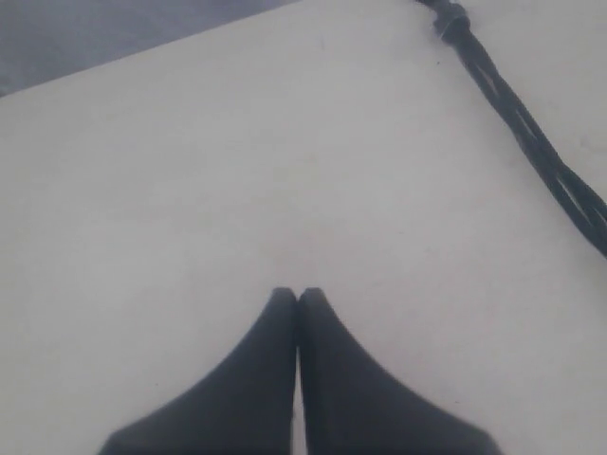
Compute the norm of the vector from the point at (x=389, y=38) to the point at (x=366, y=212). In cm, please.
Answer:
20.2
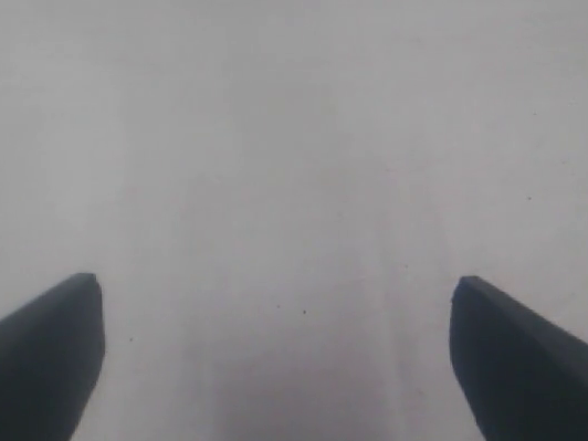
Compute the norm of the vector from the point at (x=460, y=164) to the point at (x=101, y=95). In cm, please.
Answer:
18.2
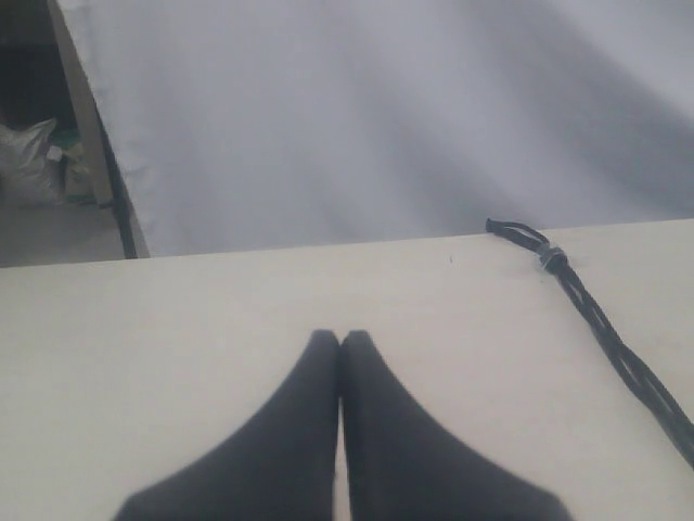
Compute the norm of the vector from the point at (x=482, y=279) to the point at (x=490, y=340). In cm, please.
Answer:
12.6
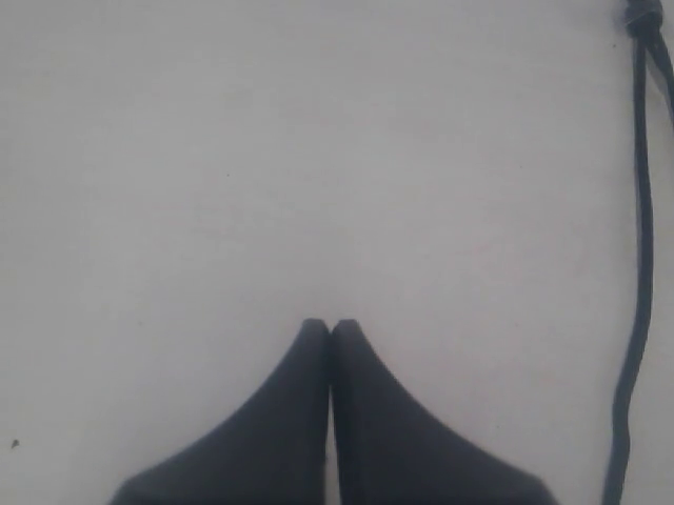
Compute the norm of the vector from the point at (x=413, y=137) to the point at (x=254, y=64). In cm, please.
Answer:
11.8
